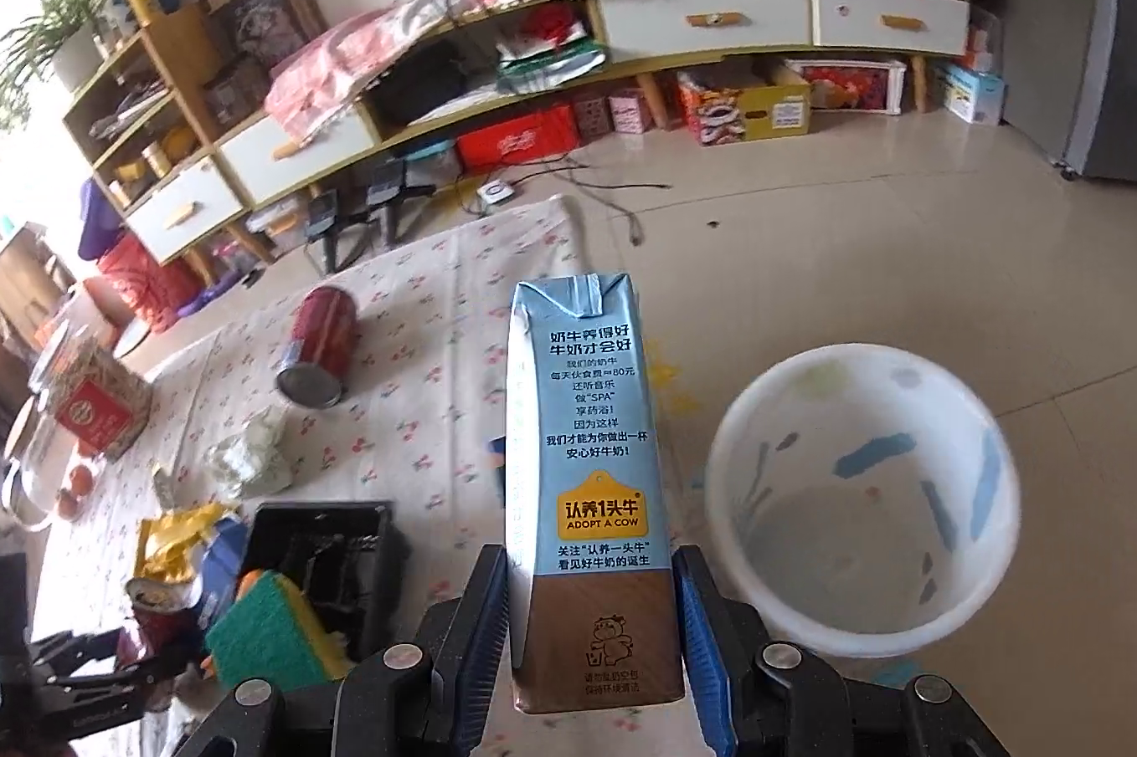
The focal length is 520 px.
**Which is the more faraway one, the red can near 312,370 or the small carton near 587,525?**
The red can.

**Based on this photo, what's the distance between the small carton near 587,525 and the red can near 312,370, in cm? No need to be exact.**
29 cm.

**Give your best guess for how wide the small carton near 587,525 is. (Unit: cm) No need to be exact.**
4 cm.

